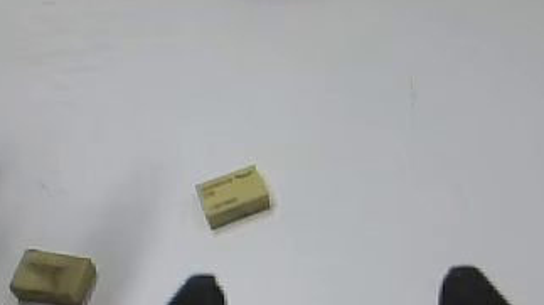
Operator: Measure longest side of the pale yellow eraser at x=234, y=196.
Robot: 1.2 inches
Operator: Any idea how wide the pale yellow eraser at x=234, y=196 is?
Robot: 0.8 inches
